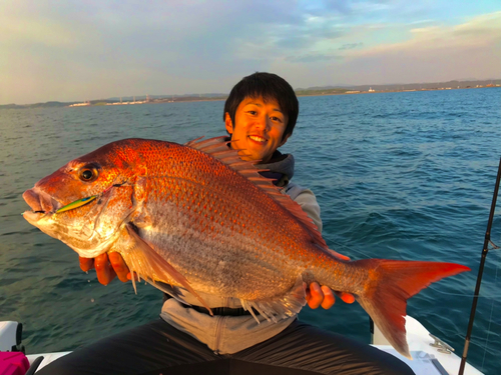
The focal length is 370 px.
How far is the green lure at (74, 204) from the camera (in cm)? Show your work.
Edges: (56, 211), (98, 195)
Physical span ≈ 6.3 cm
Apparent span = √((98 - 56)² + (211 - 195)²) = 45 px
Depth = focal length × physical span / apparent span = 370 × 6.3 / 45 = 51.8 cm
